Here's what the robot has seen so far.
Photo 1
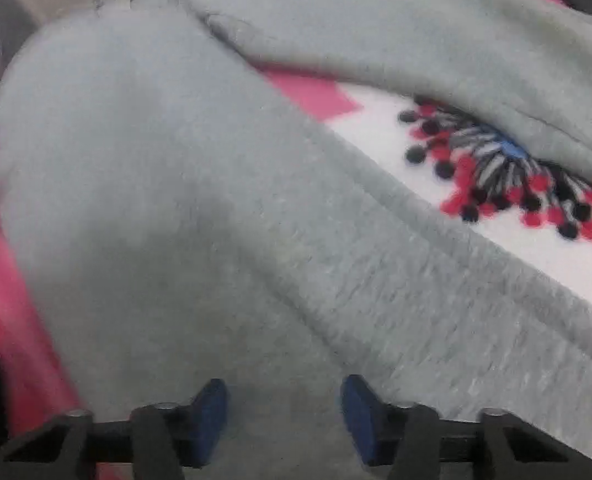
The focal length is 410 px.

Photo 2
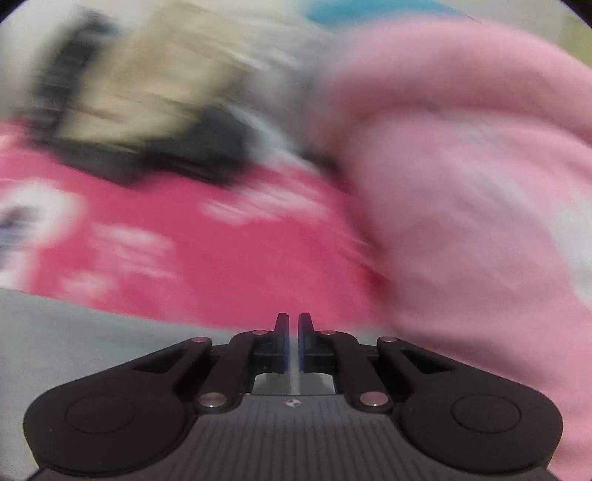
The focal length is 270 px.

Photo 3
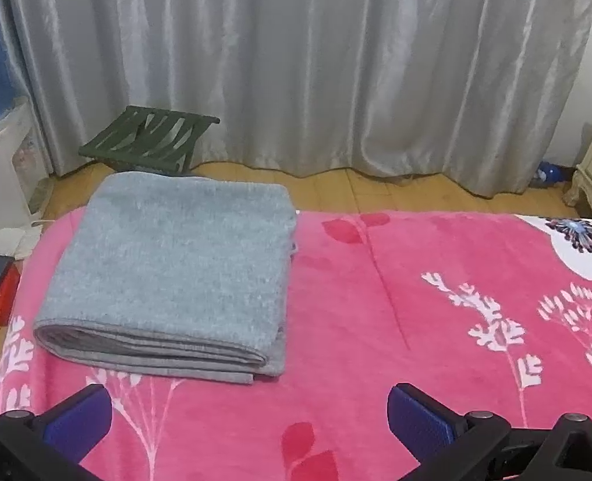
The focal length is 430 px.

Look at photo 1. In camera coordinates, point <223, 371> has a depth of 0.141 m.
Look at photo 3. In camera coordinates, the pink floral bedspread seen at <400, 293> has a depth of 0.500 m.
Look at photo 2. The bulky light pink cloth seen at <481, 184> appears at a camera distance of 0.132 m.
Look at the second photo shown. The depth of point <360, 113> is 0.252 m.
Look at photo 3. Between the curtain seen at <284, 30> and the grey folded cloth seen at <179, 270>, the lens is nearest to the grey folded cloth.
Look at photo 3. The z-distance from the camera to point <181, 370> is 0.381 m.
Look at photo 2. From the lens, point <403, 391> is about 0.062 m away.
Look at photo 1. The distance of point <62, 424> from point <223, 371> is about 0.073 m.
